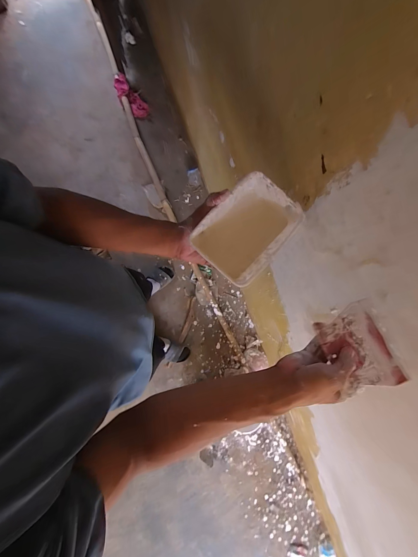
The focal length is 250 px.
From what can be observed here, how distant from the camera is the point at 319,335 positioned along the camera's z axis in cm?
37.5

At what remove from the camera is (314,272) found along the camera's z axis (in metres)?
0.543

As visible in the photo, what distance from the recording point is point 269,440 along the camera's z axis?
1.275 meters

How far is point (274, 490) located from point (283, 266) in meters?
1.204

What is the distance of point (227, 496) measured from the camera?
4.035ft

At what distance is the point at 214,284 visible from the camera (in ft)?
4.542

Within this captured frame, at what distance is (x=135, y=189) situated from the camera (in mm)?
1365

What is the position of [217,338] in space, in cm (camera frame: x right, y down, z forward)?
(4.8, 32.2, 135.1)

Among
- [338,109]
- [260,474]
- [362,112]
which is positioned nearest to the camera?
[362,112]

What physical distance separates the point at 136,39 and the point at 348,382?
2060 mm

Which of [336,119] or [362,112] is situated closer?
[362,112]

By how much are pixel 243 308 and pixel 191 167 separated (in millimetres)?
852

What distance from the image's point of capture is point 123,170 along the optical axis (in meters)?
1.446

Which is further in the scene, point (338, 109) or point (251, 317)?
point (251, 317)

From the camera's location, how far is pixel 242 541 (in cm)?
120.6

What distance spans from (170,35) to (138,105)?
42.0 centimetres

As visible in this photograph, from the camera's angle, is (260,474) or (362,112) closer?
(362,112)

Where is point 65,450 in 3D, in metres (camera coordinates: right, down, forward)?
(-0.131, 0.157, 0.230)

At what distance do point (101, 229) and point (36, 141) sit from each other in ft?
4.614

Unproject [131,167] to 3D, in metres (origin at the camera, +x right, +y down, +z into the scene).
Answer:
(-0.442, -0.633, 1.438)

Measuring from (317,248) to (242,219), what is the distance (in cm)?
16.0

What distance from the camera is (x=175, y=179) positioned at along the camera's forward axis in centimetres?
152.8

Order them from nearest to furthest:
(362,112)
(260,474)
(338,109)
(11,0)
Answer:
(362,112), (338,109), (260,474), (11,0)
